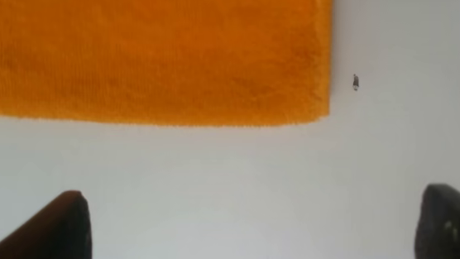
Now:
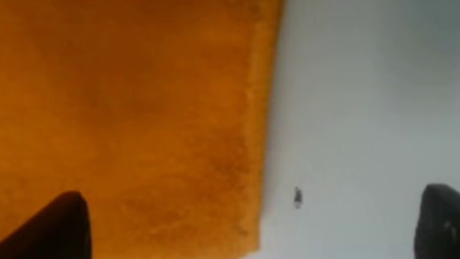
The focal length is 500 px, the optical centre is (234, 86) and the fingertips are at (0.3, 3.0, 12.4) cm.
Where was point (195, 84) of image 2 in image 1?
out of view
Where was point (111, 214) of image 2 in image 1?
[224, 88]
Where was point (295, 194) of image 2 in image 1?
[354, 80]
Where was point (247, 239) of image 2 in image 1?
[321, 103]
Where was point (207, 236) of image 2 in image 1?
[292, 100]
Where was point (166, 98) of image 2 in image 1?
[259, 6]
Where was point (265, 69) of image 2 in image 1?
out of view
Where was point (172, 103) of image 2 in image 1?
[263, 9]
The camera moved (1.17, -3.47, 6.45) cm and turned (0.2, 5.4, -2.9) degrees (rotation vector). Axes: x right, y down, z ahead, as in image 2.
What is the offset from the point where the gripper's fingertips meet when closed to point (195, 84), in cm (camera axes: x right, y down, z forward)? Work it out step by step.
Match in image 1: out of view, so can't triangulate
Depth ≈ 13.7 cm
Right of the camera = (x − centre x) × depth / focal length = (195 − 234) × 13.7 / 500 = -1.1 cm
Down from the camera = (y − centre y) × depth / focal length = (84 − 86) × 13.7 / 500 = -0.1 cm
From the fingertips = (right, down, depth) − fingertips = (-1.1, -0.1, 13.7) − (0.3, 3.0, 12.4) = (-1.4, -3.1, 1.3) cm
Between the fingers? no
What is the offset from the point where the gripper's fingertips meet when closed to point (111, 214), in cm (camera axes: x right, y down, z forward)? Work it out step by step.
Match in image 1: (224, 88)
Lens distortion: small
Without the rotation = (224, 88) rotated by (-0.2, -5.4, 2.9) degrees = (177, 88)
Disparity in y = 88 − 214 = -126 px
Pixels from centre = 88 − 86 = 2 px
Depth = (focal length × move down − pixels from centre × move ahead) / disparity = (500 × (-3.47) − 2 × 6.45) / (-126) = (-1735 − 12.9) / (-126) = -1747.9 / (-126) = 13.9 cm
Right of the camera = (x − centre x) × depth / focal length = (111 − 234) × 13.9 / 500 = -3.4 cm
Down from the camera = (y − centre y) × depth / focal length = (214 − 86) × 13.9 / 500 = 3.6 cm
From the fingertips = (right, down, depth) − fingertips = (-3.4, 3.6, 13.9) − (0.3, 3.0, 12.4) = (-3.7, 0.6, 1.5) cm
Between the fingers? maybe
